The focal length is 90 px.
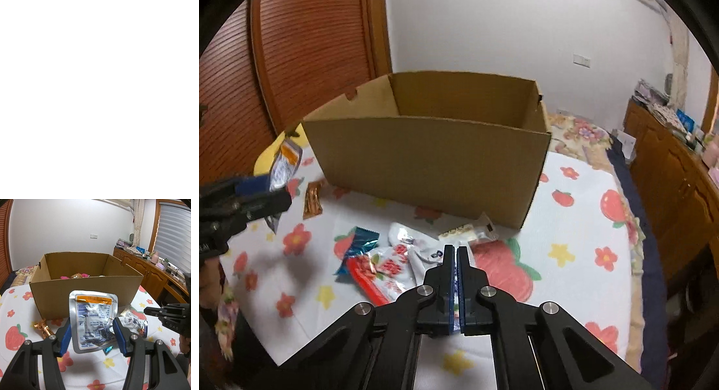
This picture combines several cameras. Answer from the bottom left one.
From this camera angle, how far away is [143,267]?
1372 mm

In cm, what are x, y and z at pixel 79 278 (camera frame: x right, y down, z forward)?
(-3.0, -3.0, 17.1)

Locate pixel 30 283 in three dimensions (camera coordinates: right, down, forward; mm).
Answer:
(-120, -22, 136)

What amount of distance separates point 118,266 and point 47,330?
338mm

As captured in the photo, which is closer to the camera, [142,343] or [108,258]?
[142,343]

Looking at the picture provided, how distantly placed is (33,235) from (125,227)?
2.158 meters

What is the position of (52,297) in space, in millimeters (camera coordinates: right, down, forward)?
(-91, 5, 174)

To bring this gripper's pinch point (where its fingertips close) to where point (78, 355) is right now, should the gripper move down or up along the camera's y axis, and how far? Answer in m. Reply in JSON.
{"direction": "down", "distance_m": 0.094}

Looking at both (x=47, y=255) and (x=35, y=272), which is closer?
(x=35, y=272)

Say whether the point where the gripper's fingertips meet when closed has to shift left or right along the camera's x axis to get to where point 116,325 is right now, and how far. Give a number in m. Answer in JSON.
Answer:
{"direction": "right", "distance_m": 0.026}

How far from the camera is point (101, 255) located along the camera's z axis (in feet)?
1.319

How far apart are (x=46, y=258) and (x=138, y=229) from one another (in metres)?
2.141

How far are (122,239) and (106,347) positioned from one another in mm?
2495

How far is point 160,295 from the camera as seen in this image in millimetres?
1163

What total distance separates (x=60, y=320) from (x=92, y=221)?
206.7 centimetres

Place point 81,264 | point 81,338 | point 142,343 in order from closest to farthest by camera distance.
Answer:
point 142,343, point 81,338, point 81,264

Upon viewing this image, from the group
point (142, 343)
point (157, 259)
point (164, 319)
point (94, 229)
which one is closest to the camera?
point (142, 343)

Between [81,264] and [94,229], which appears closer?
[81,264]

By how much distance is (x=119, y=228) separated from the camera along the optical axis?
68.29 inches

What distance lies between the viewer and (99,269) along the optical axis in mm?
444

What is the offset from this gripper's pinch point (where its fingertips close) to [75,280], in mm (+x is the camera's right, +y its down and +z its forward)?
(-37, -65, 40)

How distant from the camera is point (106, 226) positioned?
1628mm

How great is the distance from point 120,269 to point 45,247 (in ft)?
6.069

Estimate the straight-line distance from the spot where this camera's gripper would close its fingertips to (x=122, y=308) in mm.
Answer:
196

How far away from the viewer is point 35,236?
1228 mm

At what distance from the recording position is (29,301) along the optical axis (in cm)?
25.2

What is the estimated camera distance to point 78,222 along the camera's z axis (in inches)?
55.35
